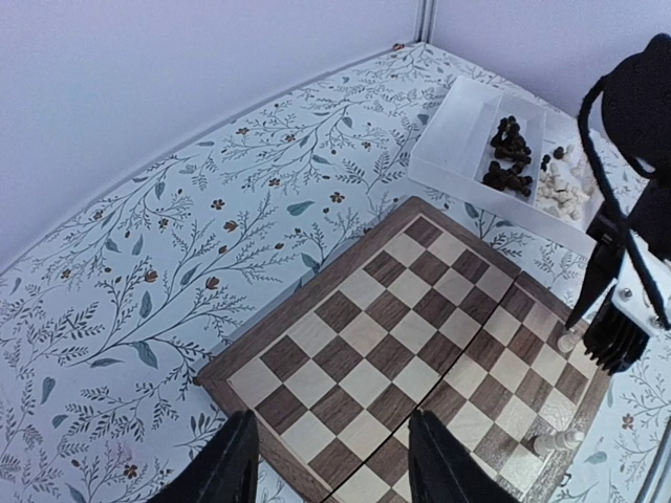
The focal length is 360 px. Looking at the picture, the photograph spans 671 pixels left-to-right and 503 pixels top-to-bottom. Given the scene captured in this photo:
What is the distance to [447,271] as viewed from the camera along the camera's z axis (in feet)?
1.067

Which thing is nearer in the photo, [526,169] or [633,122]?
[633,122]

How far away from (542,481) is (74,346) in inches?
17.95

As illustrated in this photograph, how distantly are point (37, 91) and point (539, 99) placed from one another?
81.4 cm

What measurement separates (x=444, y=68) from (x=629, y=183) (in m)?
0.411

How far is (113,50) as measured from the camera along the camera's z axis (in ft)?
1.119

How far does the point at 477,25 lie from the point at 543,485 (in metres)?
0.804

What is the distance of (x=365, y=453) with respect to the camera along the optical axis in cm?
23.4

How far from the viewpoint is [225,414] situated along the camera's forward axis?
0.251m

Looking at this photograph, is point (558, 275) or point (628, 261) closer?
point (628, 261)

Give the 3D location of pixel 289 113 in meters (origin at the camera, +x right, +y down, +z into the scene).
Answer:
(-0.065, -0.202, 0.518)

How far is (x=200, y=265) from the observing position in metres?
0.359

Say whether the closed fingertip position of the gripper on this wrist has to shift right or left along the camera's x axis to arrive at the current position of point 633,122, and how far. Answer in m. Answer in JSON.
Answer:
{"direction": "right", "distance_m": 0.155}

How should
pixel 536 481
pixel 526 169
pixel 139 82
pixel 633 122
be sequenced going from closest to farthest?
pixel 633 122, pixel 536 481, pixel 139 82, pixel 526 169

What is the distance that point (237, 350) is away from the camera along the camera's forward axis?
11.11 inches

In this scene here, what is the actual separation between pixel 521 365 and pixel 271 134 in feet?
1.389

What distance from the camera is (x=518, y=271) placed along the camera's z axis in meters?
0.324

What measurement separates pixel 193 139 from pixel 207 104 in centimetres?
6.2

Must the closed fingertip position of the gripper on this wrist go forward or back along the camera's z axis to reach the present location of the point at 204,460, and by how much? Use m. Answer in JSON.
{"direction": "back", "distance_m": 0.029}

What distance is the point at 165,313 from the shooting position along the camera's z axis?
0.326 metres

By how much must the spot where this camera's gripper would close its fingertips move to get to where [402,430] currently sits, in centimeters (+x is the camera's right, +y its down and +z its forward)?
(5.2, 8.7, 15.0)

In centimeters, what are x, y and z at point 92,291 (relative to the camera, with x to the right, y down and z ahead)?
(-26.9, 5.1, 33.8)

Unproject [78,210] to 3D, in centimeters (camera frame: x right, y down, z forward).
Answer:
(-36.0, -5.1, 41.7)

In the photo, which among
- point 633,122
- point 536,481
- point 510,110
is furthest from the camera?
point 510,110

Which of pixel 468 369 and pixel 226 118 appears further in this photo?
pixel 226 118

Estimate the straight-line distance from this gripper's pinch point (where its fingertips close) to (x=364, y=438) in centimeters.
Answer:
17.4

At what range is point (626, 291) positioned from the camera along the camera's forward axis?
15.1 cm
